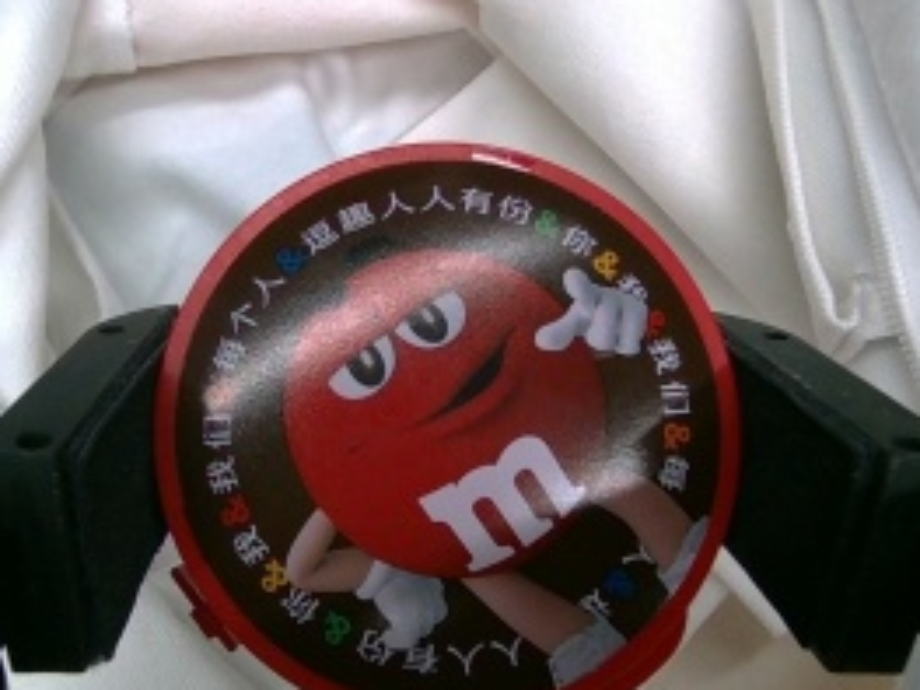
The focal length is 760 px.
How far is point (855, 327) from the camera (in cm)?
14.2
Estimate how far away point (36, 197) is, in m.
0.169
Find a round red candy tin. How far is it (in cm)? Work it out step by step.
Location: (449, 425)
Endpoints: (159, 436), (736, 436)
Apparent size = 736 - 159 = 577 px
True size ≈ 6.3 cm
Depth = focal length · true size / apparent size = 760 · 6.3 / 577 = 8.3 cm
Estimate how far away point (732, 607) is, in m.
0.182
